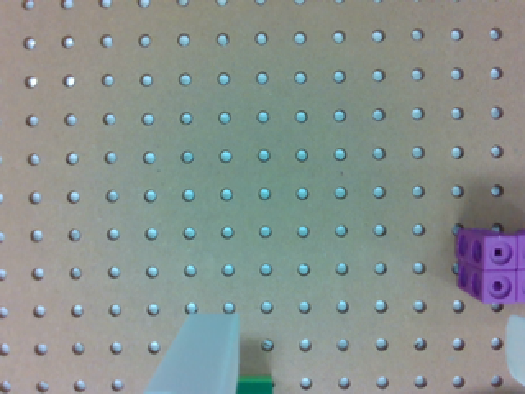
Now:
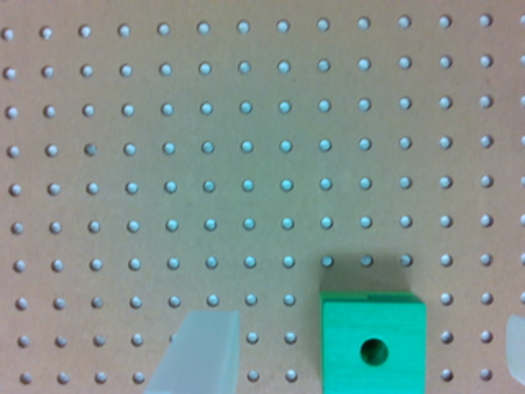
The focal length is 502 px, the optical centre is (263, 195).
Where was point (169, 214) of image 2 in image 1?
[37, 300]
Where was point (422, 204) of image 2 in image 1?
[282, 290]
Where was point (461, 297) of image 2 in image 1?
[320, 381]
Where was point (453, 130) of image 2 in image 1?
[310, 220]
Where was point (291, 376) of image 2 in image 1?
out of view
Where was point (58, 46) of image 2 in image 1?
out of view
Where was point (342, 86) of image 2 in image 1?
[204, 177]
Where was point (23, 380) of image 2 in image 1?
out of view
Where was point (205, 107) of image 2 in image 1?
[73, 196]
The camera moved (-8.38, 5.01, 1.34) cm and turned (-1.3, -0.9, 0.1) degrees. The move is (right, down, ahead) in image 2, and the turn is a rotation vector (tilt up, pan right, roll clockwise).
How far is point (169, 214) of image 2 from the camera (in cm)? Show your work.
Same point in image 1: (37, 300)
Lens distortion: small
With the camera's turn undone = (37, 300) rotated by (1.3, 0.9, -0.1) degrees = (48, 288)
Shift in x = 48 - 169 = -121 px
Pixels from centre = 48 - 263 = -215 px
Depth = (focal length * move right - pixels from centre * move ahead) / shift = (502 * (-8.38) - (-215) * 1.34) / (-121) = (-4206.76 - (-288.1)) / (-121) = -3918.66 / (-121) = 32.4 cm
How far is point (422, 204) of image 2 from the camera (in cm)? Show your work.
Same point in image 1: (282, 290)
Lens distortion: small
With the camera's turn undone = (282, 290) rotated by (1.3, 0.9, -0.1) degrees = (290, 278)
Shift in x = 290 - 422 = -132 px
Pixels from centre = 290 - 263 = 27 px
Depth = (focal length * move right - pixels from centre * move ahead) / shift = (502 * (-8.38) - 27 * 1.34) / (-132) = (-4206.76 - 36.18) / (-132) = -4242.94 / (-132) = 32.1 cm
